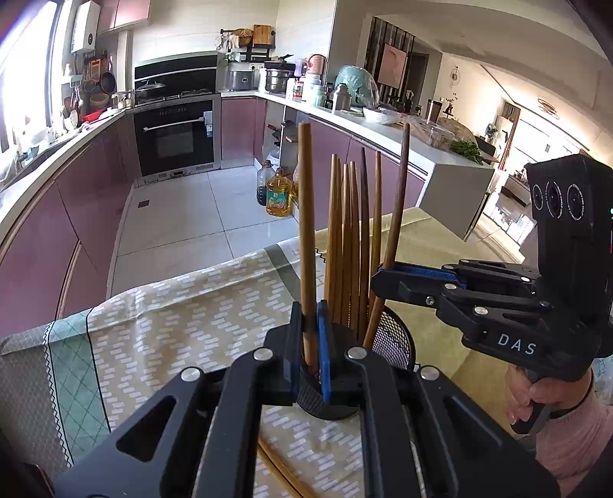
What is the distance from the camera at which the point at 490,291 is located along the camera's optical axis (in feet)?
0.417

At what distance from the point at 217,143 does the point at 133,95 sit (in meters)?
1.112

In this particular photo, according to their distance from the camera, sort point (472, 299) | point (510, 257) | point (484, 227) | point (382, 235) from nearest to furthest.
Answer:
point (472, 299) → point (382, 235) → point (510, 257) → point (484, 227)

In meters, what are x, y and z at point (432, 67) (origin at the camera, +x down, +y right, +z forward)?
(-3.278, 2.255, 2.877)

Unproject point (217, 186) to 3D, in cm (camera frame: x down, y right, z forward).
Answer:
(-54.6, -80.7, 194.4)

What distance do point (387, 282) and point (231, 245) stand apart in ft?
4.551

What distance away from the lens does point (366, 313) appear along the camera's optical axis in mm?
175

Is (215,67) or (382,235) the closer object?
(382,235)

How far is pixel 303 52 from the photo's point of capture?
4.976 ft

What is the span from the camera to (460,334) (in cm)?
26.8

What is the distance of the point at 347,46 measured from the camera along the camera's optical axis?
1.261 meters

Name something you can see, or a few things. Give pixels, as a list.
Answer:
- black mesh holder [395,341]

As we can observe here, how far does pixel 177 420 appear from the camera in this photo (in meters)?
0.044

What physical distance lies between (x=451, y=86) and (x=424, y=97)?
2.583 feet

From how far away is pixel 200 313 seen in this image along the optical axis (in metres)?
0.250

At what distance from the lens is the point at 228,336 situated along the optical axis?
239 millimetres

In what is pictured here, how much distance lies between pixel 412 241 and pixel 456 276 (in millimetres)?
301

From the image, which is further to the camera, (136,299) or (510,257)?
(510,257)
